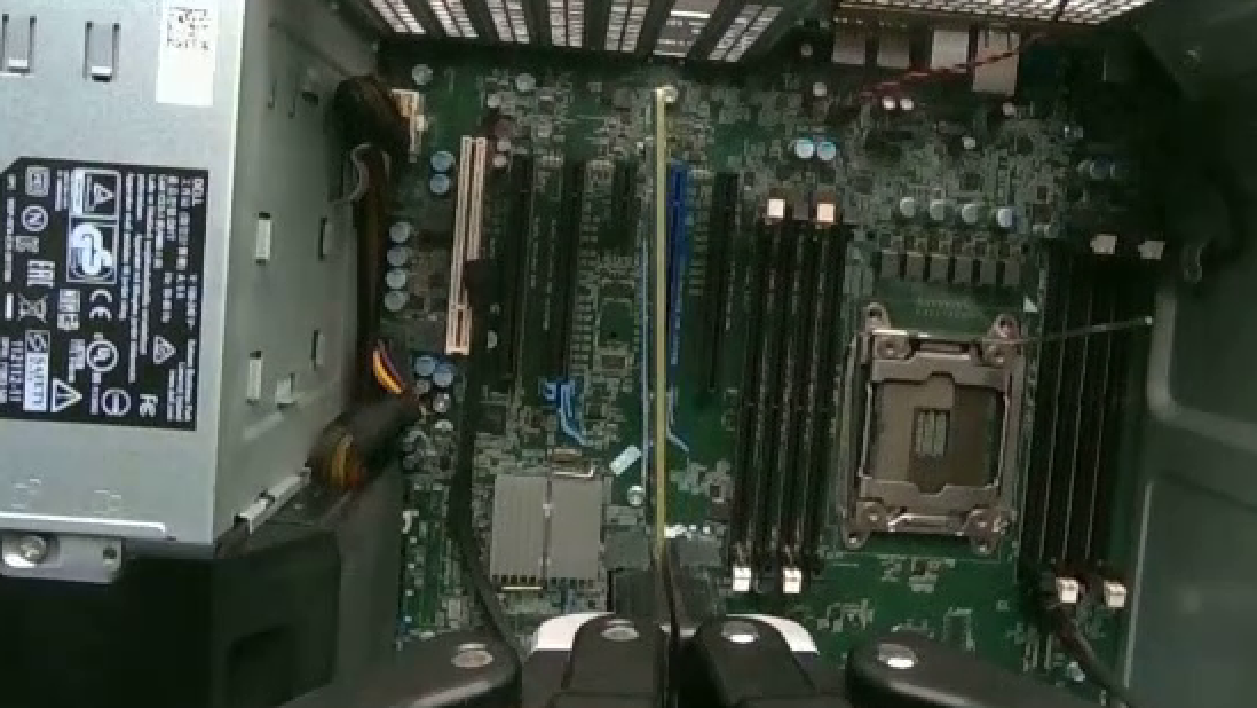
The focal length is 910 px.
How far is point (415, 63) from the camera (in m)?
0.36
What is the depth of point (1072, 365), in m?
0.38
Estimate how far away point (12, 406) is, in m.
0.22
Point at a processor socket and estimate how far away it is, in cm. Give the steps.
Position in the image: (944, 392)
Edges: (932, 532), (943, 336)
Span in pixels = sqrt((943 - 932)^2 + (532 - 336)^2) = 196 px
True span ≈ 8.2 cm
Distance = focal length * true span / span in pixels = 910 * 8.2 / 196 = 38.1 cm
